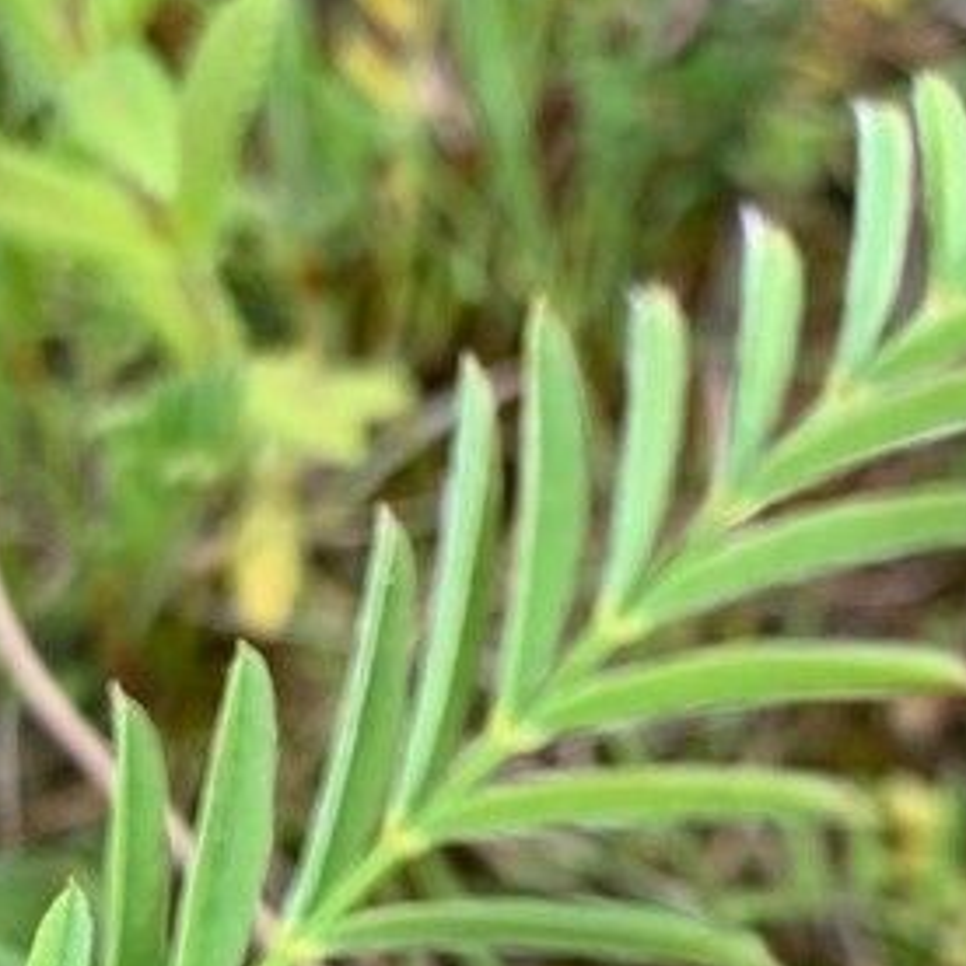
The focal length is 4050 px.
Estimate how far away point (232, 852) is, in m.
0.18
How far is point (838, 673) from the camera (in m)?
0.19
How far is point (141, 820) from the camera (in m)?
0.17
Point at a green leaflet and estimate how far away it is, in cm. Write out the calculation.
Pixel: (456, 589)
Edge pixels: (407, 810), (484, 376)
Size in pixels = √((484 - 407)² + (810 - 376)²) = 441 px
Real size ≈ 2.1 cm
Depth = focal length · real size / size in pixels = 4050 · 2.1 / 441 = 19.3 cm
